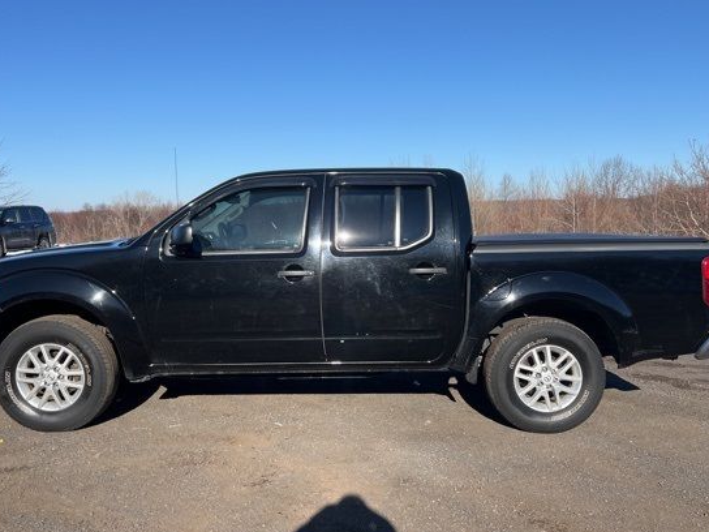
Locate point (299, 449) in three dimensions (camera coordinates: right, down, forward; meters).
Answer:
(-0.38, 1.27, 4.13)

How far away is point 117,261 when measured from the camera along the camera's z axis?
444cm

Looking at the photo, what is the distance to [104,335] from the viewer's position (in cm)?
453

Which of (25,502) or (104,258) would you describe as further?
(104,258)

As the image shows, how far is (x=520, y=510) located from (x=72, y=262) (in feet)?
11.5

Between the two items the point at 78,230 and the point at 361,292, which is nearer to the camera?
the point at 361,292

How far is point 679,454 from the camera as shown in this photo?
4.05 metres

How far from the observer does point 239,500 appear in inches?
134

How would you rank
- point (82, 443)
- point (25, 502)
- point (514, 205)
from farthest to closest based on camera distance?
point (514, 205) → point (82, 443) → point (25, 502)

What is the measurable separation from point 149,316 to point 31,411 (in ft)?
3.74

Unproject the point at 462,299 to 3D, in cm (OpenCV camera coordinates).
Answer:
(79, 25, 445)

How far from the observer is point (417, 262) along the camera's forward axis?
175 inches

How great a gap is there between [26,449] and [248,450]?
155 centimetres

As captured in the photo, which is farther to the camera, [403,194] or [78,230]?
[78,230]

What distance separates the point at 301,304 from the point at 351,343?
473mm

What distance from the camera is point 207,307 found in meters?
4.42

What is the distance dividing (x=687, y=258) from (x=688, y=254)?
32 millimetres

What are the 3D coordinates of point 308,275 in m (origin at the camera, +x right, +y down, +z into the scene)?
(-0.34, 0.07, 4.40)

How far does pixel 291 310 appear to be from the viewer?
4.42 m

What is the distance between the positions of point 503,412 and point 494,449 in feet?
1.27

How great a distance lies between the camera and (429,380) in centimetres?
575

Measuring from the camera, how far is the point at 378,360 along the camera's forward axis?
4.54 m

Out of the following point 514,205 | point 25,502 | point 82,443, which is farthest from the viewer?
point 514,205
